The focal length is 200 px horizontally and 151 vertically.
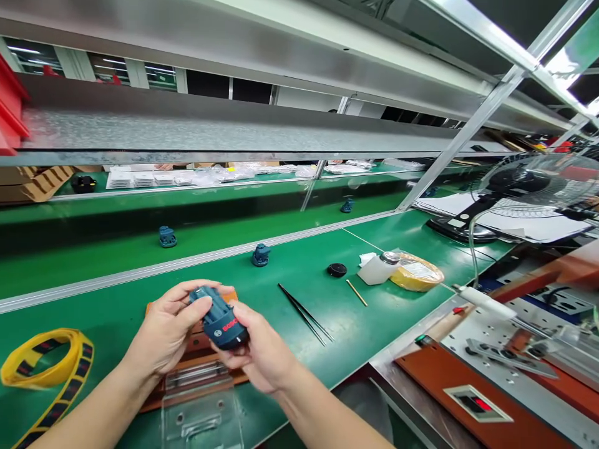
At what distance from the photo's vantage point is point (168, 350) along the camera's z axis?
0.605ft

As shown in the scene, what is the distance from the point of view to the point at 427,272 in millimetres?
637

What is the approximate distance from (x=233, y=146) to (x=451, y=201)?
1341mm

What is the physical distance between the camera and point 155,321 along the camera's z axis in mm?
196

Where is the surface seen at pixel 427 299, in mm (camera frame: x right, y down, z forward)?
(322, 257, 614)

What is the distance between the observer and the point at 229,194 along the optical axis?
165.0 centimetres

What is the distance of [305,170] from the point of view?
1.48 m

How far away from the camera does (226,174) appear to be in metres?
1.13

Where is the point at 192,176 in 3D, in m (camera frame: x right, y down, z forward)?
(-0.593, -0.362, 0.988)

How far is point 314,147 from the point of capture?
56.0cm

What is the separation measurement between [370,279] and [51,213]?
1281 millimetres

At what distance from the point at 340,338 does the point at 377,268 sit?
0.23 m

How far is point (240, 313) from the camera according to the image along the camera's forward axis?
0.22m

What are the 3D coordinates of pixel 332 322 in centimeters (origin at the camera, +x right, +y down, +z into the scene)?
(6.7, 28.2, 46.6)

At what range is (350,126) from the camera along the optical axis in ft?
2.52
